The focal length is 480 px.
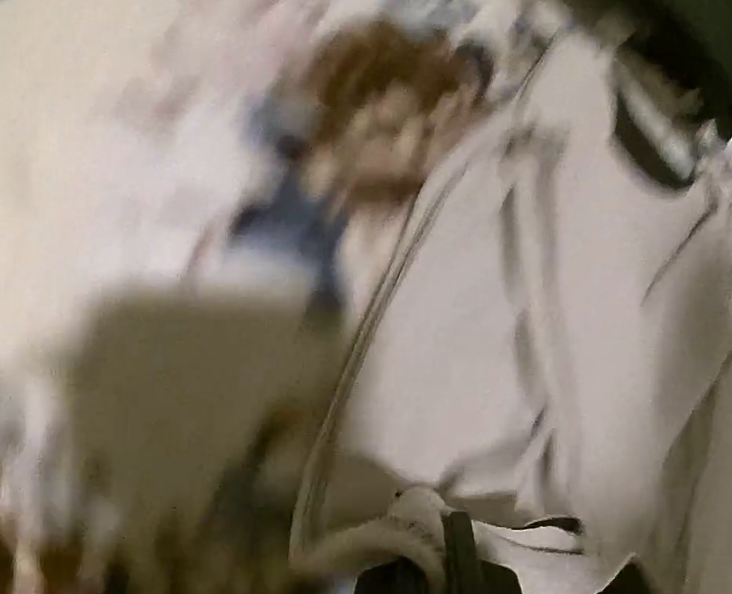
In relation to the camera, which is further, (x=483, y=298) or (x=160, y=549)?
(x=483, y=298)

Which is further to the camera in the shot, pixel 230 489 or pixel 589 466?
pixel 589 466

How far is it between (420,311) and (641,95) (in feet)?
1.094

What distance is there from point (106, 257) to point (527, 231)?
0.644ft

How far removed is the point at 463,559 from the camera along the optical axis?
86 mm

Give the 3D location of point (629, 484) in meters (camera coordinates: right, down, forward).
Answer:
(0.159, 0.108, 0.242)

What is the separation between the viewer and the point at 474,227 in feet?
0.747

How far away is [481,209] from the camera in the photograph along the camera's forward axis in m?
0.232

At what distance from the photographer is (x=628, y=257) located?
286 millimetres

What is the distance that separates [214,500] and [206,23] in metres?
0.201

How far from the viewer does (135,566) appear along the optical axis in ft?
0.444

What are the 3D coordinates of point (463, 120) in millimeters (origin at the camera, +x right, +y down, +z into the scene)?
(49, -97, 245)

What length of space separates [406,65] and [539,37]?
0.138 meters

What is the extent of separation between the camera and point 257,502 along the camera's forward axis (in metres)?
0.161

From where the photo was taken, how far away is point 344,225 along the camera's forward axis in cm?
20.0

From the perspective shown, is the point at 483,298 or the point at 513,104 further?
the point at 513,104

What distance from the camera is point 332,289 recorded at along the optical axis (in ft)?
0.630

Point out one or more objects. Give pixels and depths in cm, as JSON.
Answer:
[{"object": "pale beige garment", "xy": [591, 338], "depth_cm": 24.8}]
